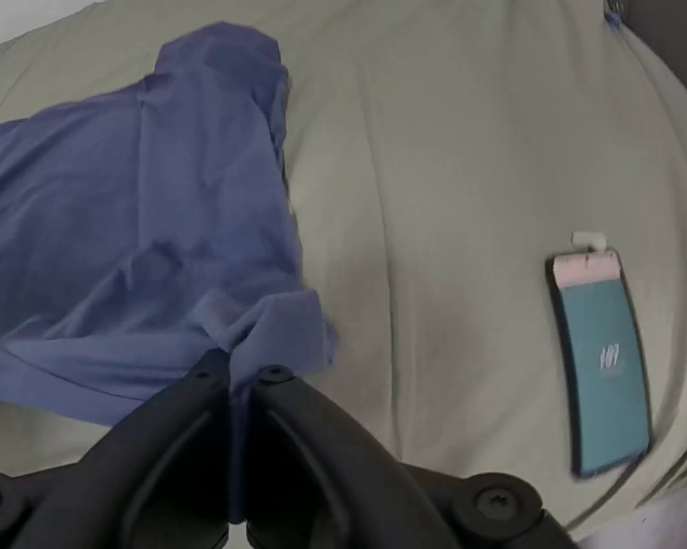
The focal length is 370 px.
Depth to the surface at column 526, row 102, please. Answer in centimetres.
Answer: 35.2 centimetres
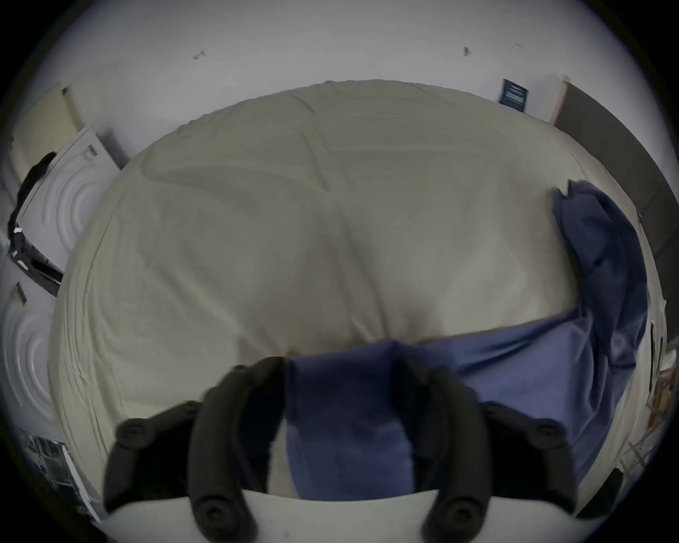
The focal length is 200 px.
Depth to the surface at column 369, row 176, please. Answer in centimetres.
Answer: 16.3 centimetres
